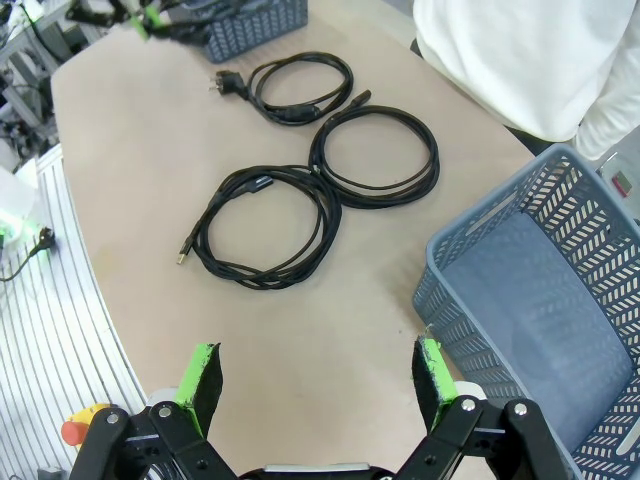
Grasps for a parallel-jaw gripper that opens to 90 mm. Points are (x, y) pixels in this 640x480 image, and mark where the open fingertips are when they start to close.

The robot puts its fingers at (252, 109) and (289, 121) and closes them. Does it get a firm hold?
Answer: No

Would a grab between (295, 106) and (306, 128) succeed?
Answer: Yes

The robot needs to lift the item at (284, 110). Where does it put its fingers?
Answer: [[257, 130], [281, 100]]

